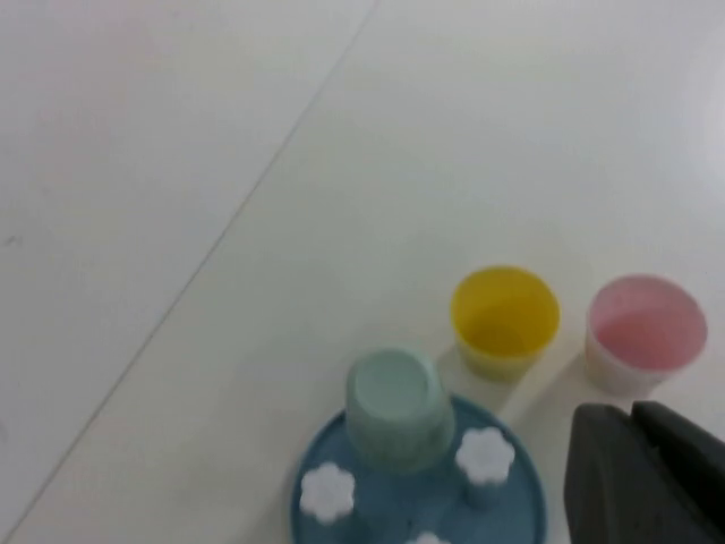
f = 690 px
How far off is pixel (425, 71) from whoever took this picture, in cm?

74.1

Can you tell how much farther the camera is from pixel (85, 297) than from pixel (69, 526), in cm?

8.7

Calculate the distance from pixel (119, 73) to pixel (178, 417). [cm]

37.3

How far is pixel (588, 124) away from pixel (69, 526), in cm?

59.4

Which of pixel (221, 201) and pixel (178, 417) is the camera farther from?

pixel (221, 201)

